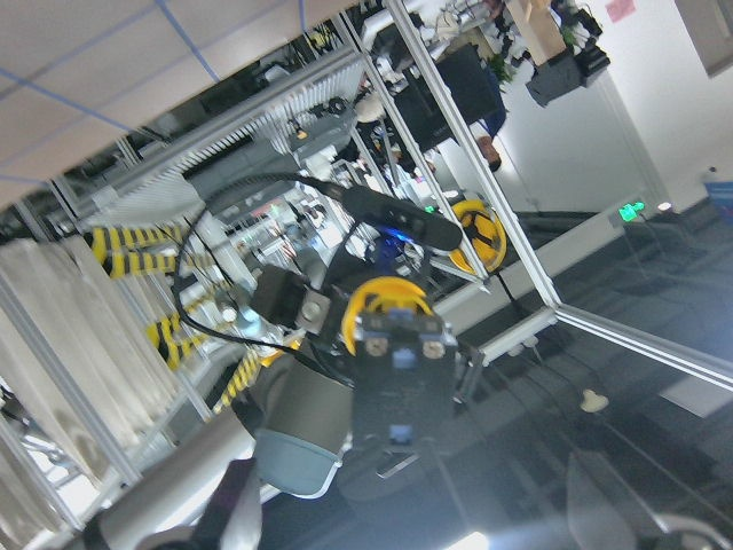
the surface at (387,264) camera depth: 0.34 m.
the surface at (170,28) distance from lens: 0.76 m.
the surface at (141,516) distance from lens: 0.53 m.
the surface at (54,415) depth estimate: 1.97 m.
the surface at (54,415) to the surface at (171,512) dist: 1.76 m.
